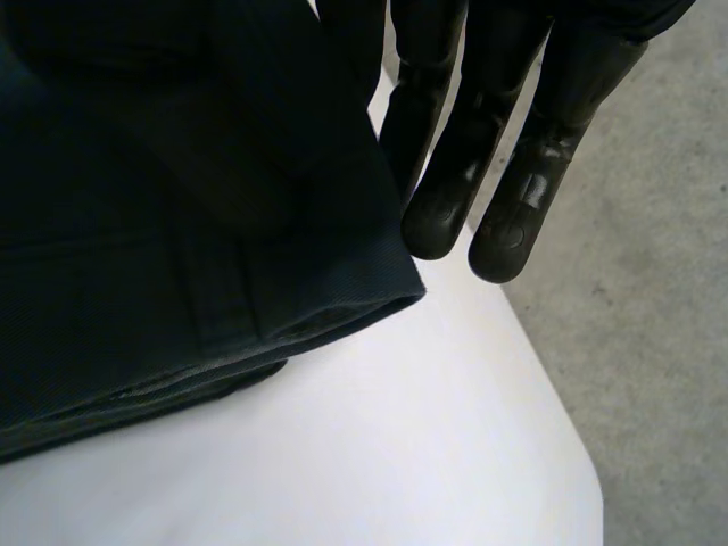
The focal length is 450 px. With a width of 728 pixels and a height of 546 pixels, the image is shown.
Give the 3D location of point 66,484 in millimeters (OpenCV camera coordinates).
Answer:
(-92, 67, 139)

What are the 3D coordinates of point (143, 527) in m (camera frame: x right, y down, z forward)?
(-0.073, 0.087, 0.149)

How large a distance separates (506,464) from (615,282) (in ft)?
0.926

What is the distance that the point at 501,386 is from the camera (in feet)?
1.498

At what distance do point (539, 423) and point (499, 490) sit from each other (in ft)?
0.534

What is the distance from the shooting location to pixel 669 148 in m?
0.488

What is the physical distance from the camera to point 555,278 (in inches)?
22.57

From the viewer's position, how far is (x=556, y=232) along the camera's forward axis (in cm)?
56.1

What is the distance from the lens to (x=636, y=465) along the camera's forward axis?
1.883 feet

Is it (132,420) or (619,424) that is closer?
(132,420)

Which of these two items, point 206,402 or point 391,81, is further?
point 391,81

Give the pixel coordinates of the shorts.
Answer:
(205,274)

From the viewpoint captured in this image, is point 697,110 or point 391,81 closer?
point 697,110

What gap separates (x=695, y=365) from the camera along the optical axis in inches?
20.46

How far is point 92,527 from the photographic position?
0.455ft

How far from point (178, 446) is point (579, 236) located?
0.520m

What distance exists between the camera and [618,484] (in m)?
0.590

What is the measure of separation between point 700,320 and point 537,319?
0.579 feet
